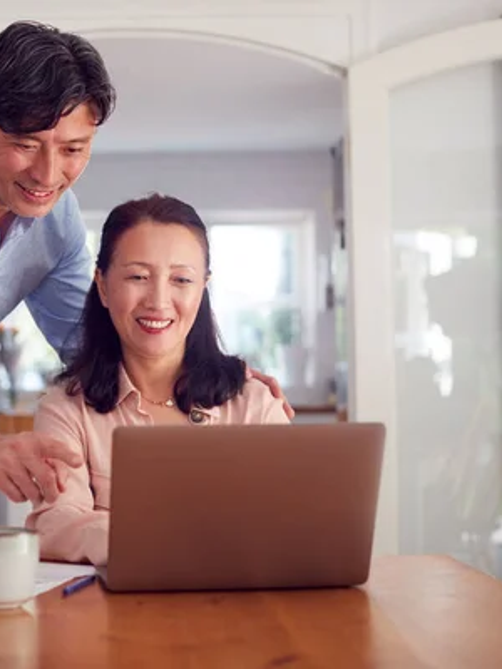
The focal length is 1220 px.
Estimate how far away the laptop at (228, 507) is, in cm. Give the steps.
Edges: (109, 509), (377, 504)
True size across the line of sight ~ 27.9 cm
Size in pixels = sqrt((377 - 109)**2 + (509 - 504)**2) = 268 px
Depth = focal length * true size / size in pixels = 1220 * 27.9 / 268 = 127.0 cm
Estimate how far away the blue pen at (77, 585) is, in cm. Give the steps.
Edges: (62, 594), (97, 574)
True size across the line of sight ~ 4.5 cm
Size in pixels = sqrt((97 - 62)**2 + (594 - 574)**2) = 40 px
Depth = focal length * true size / size in pixels = 1220 * 4.5 / 40 = 137.2 cm
